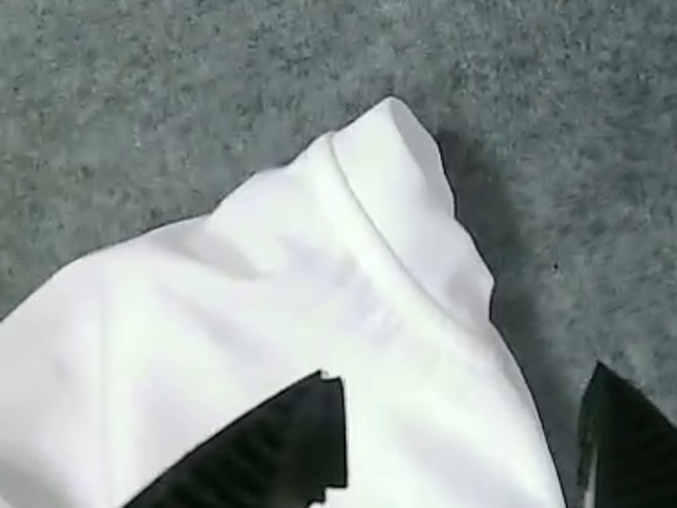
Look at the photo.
Operator: Determine whether the spot at pixel (477, 11) is positioned farther from the camera than the spot at pixel (284, 468).
Robot: yes
Operator: Between the spot at pixel (645, 375) and the spot at pixel (84, 192), which is nearer the lens? Reply in plain English.
Robot: The spot at pixel (645, 375) is in front.
Operator: Estimate, in the real 3D scene, the distance from the spot at pixel (477, 11) to the spot at pixel (284, 468). Use centimetres. Reply in plain English.
Robot: They're about 16 cm apart.
